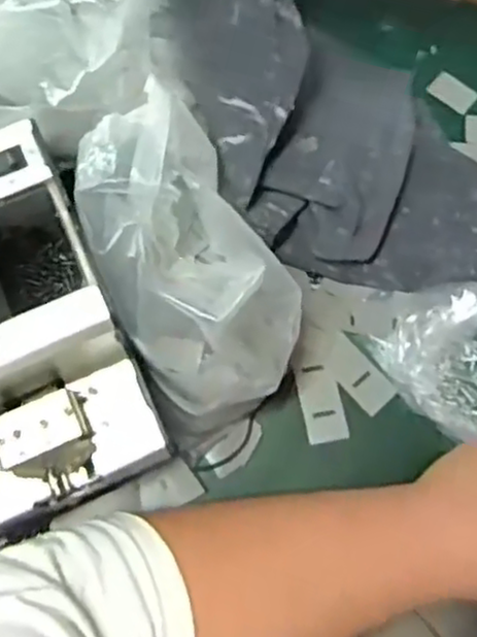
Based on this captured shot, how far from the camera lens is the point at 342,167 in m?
0.481

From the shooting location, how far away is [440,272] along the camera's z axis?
50.5 cm

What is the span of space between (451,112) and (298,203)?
6.59 inches

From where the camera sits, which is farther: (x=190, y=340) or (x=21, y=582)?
(x=190, y=340)

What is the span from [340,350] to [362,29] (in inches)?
10.78

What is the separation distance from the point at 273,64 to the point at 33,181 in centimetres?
18.2

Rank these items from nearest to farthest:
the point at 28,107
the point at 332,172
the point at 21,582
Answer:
the point at 21,582 < the point at 28,107 < the point at 332,172

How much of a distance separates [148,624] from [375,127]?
1.120 feet

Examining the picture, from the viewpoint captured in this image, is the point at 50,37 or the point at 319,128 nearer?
the point at 50,37

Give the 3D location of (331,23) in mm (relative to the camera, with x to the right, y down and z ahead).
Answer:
(75, -238, 575)

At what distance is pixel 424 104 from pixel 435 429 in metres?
0.243

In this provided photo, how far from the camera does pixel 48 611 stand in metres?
0.343

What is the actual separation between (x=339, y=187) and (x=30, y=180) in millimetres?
204

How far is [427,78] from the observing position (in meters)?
0.562

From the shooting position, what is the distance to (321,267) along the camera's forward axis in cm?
50.2

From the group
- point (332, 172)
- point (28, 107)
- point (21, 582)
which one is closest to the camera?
point (21, 582)

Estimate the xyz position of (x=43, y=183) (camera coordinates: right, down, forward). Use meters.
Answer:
(-0.099, -0.069, 0.363)

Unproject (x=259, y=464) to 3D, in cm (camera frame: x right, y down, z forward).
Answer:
(1.2, 8.9, 47.3)

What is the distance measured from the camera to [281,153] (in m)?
0.480

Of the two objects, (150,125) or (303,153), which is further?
(303,153)

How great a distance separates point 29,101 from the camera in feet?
1.317

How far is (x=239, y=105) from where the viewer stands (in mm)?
445

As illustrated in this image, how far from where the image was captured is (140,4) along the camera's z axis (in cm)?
43.8
